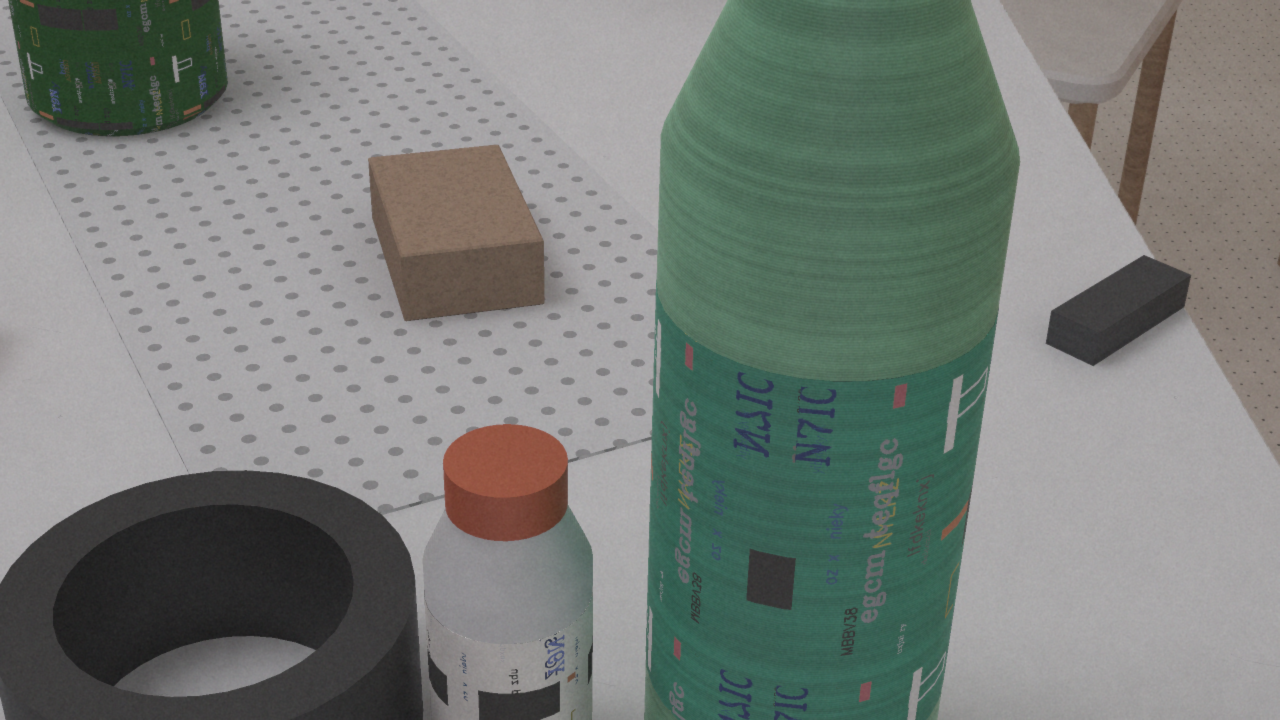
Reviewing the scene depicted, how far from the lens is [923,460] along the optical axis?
1.278ft

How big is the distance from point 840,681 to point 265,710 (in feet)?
0.449

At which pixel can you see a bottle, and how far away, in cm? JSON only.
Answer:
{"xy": [508, 584], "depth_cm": 43.2}

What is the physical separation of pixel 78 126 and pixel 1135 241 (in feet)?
1.484

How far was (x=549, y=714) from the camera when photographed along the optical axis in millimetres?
455

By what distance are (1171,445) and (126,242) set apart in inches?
15.92

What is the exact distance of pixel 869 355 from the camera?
0.369m

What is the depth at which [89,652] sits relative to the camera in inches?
19.33

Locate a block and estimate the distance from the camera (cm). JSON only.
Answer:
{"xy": [1117, 309], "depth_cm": 66.2}

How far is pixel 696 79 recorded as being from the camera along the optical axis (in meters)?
0.372

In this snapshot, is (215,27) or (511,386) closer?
(511,386)

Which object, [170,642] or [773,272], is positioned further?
[170,642]

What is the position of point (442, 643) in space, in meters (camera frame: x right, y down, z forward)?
(-0.049, 0.070, 0.447)

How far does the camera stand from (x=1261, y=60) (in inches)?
116.96

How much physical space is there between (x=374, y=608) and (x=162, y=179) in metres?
0.355

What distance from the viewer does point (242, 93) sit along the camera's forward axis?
83.5 centimetres

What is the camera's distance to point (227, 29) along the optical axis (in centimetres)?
89.8

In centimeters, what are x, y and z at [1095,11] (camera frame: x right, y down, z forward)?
(48.2, -36.9, 191.2)

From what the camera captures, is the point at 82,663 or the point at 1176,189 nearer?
the point at 82,663
